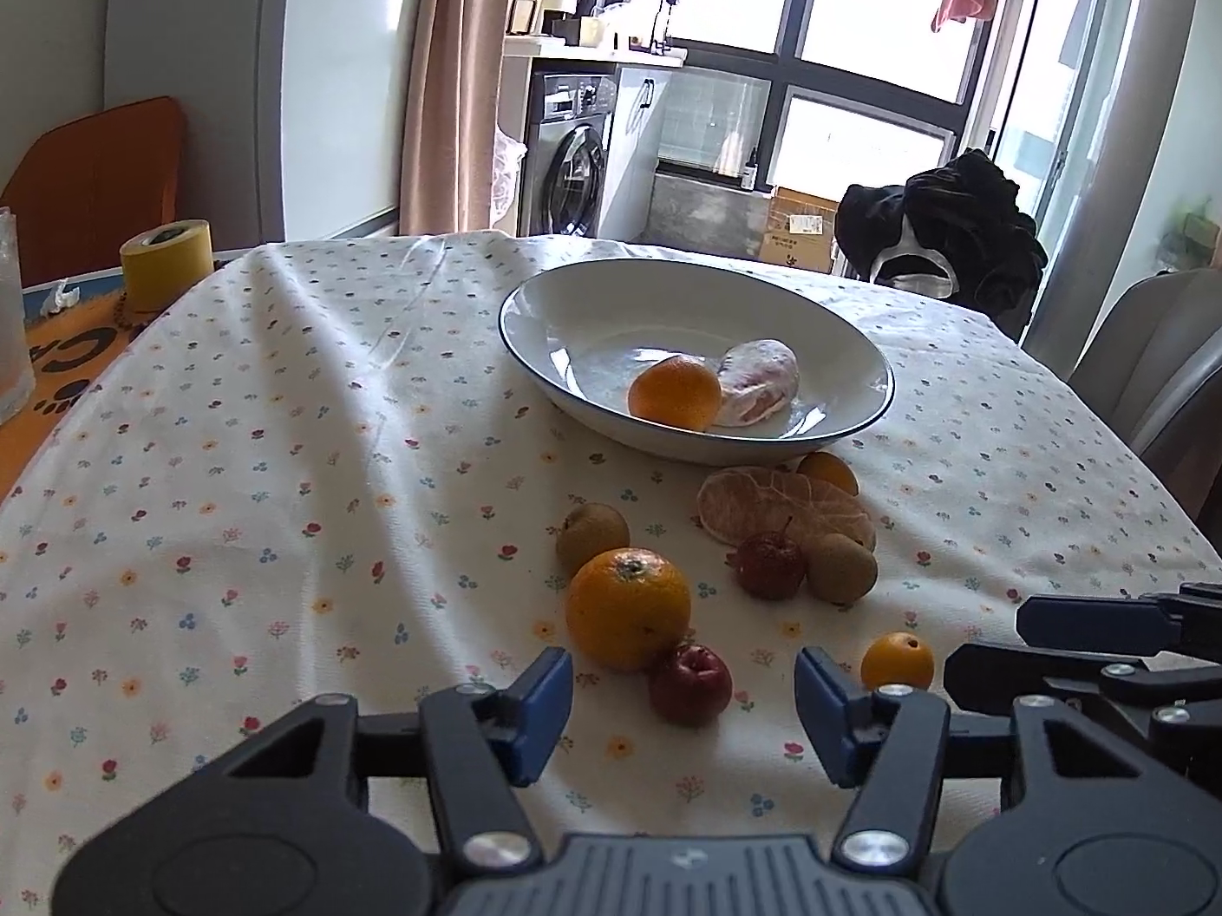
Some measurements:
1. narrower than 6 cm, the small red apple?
yes
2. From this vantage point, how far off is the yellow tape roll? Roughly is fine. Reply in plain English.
It's roughly 33 cm from the lens.
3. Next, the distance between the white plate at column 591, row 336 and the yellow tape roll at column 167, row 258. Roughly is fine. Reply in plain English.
Roughly 34 cm.
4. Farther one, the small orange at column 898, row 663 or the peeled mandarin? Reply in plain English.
It would be the peeled mandarin.
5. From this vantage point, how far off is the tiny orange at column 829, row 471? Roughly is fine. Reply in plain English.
About 28 cm.
